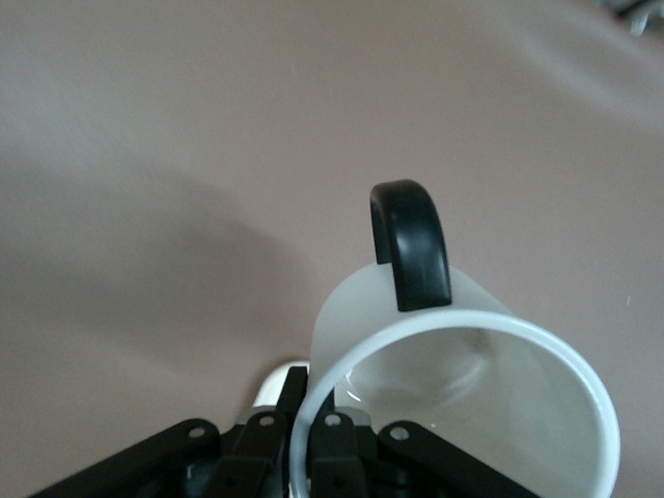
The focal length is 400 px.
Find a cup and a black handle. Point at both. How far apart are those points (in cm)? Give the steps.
Cup: pixel (405, 350), depth ≈ 18.5 cm
Black handle: pixel (409, 241), depth ≈ 11.2 cm
Offset in the image plane ≈ 4.9 cm
Depth offset = 18.5 − 11.2 = 7.3 cm
Total distance = √(offset in the image plane² + depth offset²) = √(4.9² + 7.3²) = 8.8 cm
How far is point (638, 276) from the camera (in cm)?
39.8
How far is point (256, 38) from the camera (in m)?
0.31
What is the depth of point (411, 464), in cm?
9.9
